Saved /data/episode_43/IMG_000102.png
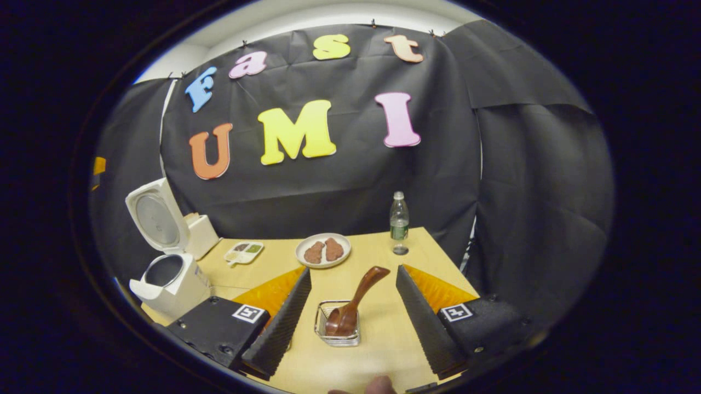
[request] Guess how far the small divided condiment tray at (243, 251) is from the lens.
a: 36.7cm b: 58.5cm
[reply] b
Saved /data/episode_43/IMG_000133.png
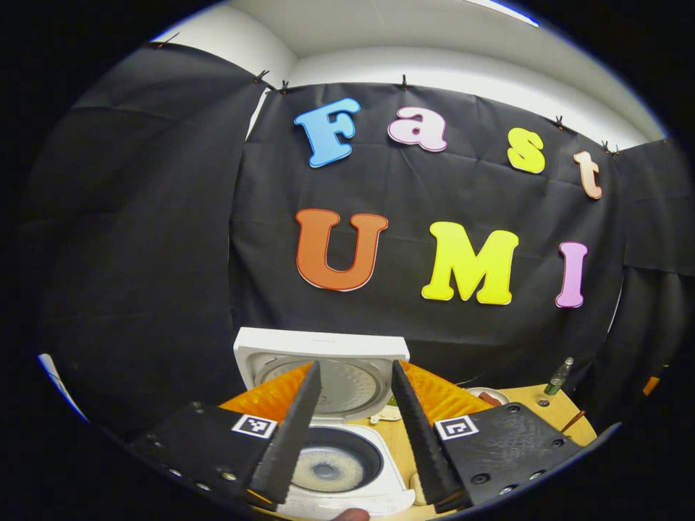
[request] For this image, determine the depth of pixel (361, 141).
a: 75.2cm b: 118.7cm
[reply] a
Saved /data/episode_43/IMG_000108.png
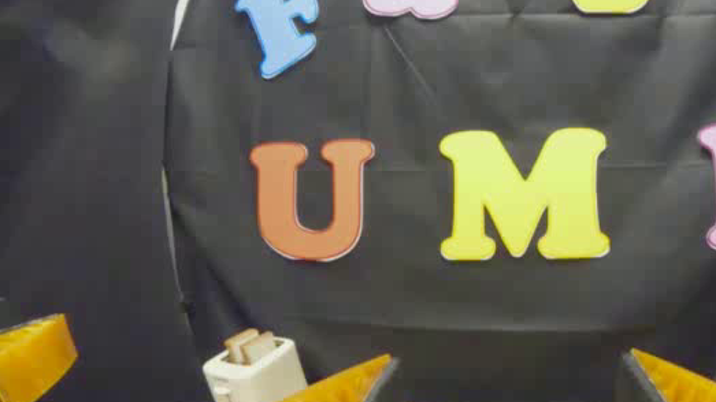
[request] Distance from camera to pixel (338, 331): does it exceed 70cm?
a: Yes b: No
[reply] a
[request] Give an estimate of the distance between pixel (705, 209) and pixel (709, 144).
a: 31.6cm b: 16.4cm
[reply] b
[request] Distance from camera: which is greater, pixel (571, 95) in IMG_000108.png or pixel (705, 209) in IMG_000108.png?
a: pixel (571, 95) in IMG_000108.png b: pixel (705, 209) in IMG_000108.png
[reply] a
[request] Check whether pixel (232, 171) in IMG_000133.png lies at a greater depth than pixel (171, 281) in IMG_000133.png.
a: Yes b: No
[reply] a
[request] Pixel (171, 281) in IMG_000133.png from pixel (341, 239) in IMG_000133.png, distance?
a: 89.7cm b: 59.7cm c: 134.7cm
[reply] b
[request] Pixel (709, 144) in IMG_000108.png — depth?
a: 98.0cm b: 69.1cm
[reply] b
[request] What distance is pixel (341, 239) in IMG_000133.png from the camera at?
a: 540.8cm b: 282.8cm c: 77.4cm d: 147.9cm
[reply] c
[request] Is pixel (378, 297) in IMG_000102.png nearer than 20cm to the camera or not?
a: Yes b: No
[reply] b
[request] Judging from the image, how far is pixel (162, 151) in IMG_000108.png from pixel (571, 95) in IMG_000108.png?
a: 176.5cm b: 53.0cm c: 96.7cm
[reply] c
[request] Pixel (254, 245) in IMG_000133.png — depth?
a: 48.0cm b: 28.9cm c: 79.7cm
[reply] c
